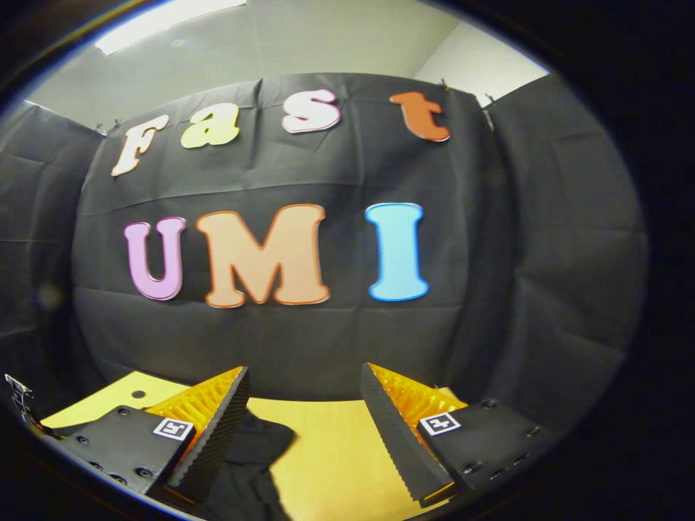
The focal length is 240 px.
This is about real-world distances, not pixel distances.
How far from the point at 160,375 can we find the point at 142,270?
43.4 centimetres

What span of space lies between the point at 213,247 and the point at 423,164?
708 mm

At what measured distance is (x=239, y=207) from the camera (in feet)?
2.009

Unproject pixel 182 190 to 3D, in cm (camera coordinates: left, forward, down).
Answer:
(50.3, 59.6, -27.2)

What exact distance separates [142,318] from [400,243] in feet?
2.849

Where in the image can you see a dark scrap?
[256,463]

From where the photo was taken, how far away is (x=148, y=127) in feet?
1.852

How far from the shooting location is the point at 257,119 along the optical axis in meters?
0.636

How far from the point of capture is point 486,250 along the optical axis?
0.731m

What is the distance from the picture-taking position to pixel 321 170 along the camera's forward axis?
64.7 cm

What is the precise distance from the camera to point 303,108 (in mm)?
655

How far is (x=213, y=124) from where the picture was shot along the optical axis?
2.018 ft

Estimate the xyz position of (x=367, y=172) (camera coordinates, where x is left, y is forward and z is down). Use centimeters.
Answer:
(-6.9, 66.4, -29.3)

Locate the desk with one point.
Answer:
[339, 463]

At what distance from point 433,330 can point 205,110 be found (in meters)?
1.177

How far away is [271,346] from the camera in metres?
0.608
